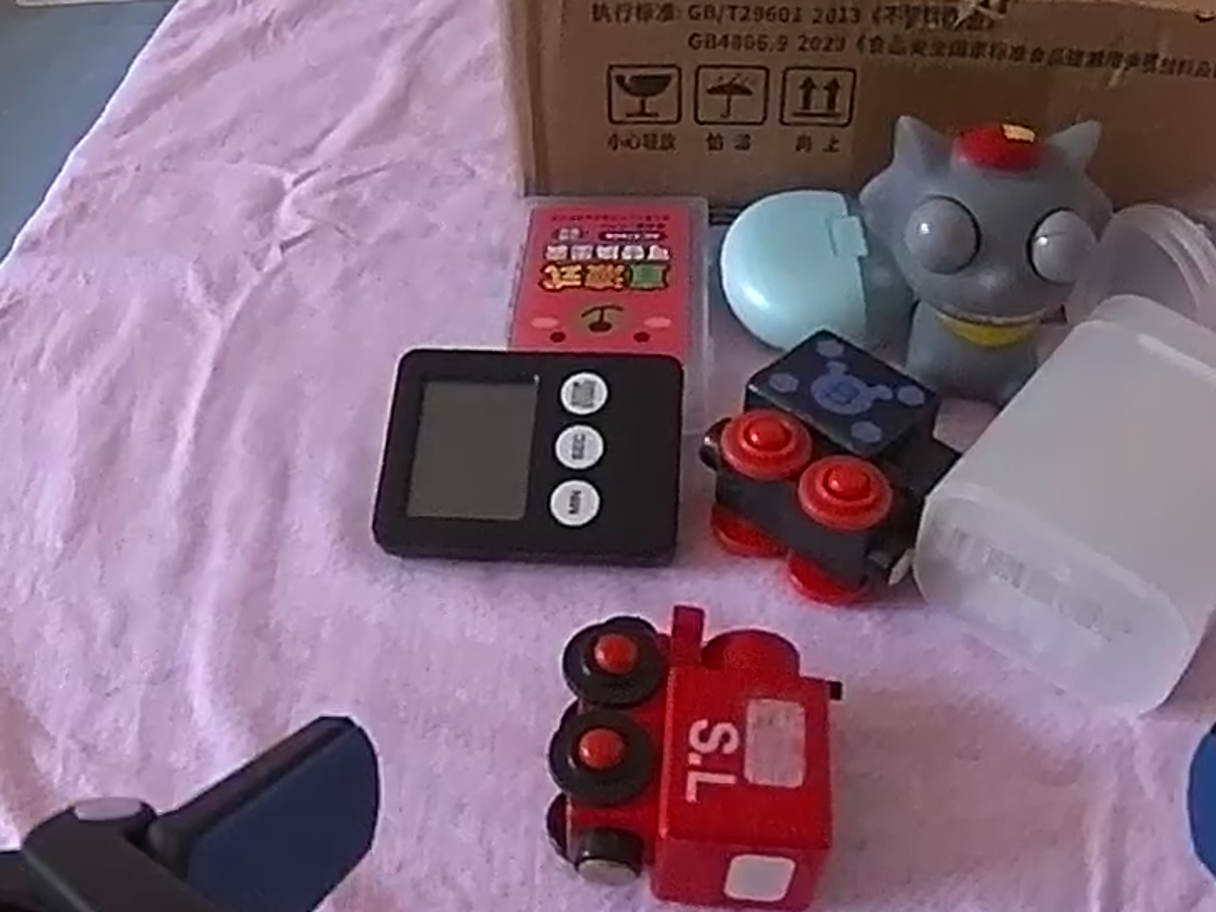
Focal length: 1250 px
Rejecting the object shown higher in the frame, which of the black timer or the red toy train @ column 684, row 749 would be chosen?
The red toy train
Suppose the grey figurine is moved to where the black timer now sits. Which way does it go in the image, right or left?
Left
Starting above the red toy train, does the gripper need to move right in the image to reach the grey figurine?
Yes
If a marble started at the pink cloth @ column 109, row 568 and rolled straight toward the left edge of the photo, would it cross the photo's centre line?
No
